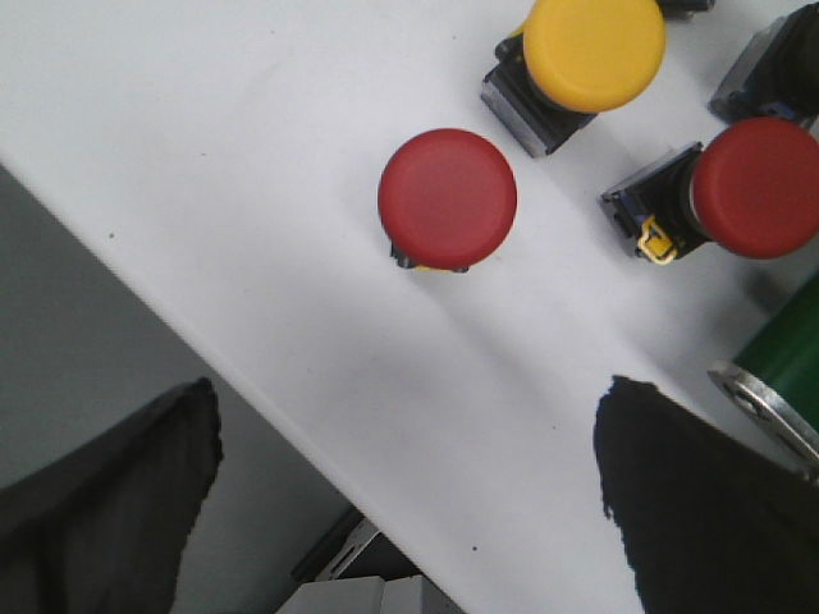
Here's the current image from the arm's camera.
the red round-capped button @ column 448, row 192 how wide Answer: Approximately 3.7 cm.
